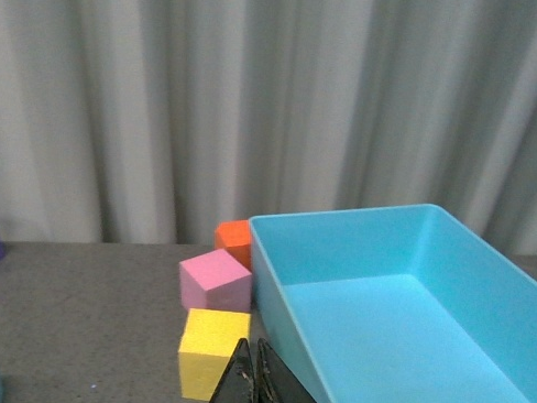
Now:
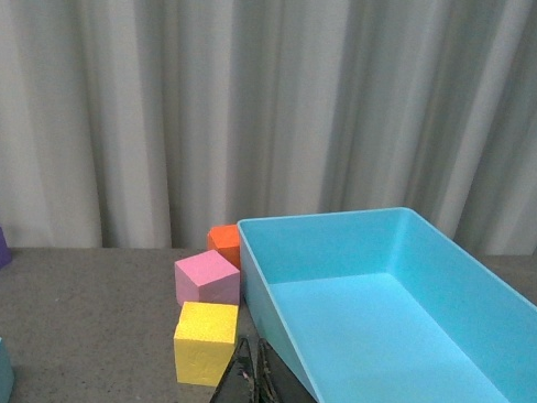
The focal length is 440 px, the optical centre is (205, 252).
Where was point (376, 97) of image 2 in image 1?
[402, 82]
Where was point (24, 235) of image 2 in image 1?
[19, 228]
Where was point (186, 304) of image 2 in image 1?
[192, 311]
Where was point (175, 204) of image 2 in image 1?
[180, 196]
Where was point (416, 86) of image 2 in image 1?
[448, 69]
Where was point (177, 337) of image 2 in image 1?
[183, 350]
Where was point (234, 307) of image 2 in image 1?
[246, 316]
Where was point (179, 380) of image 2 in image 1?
[184, 395]
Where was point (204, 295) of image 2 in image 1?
[211, 300]
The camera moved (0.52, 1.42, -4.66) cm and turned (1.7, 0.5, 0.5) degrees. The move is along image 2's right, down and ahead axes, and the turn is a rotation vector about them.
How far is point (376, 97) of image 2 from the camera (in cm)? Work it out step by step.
Match in image 1: (402, 82)
Lens distortion: small
Corrected for the turn = (402, 82) rotated by (-1.7, -0.5, -0.5) degrees = (394, 96)
Shift in x = 394 − 376 = 18 px
Pixels from centre = 394 − 205 = 189 px
Depth = (focal length × move right − pixels from centre × move ahead) ÷ shift = (440 × 0.52 − 189 × (-4.66)) ÷ 18 = (228.8 − (-880.74)) ÷ 18 = 1109.54 ÷ 18 = 61.6 cm
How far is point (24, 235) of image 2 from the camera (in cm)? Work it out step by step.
Match in image 1: (19, 228)
Lens distortion: small
Corrected for the turn = (19, 228) rotated by (-1.7, -0.5, -0.5) degrees = (15, 243)
Shift in x = 15 − 24 = -9 px, too small to triangulate
Depth ≈ 69.8 cm
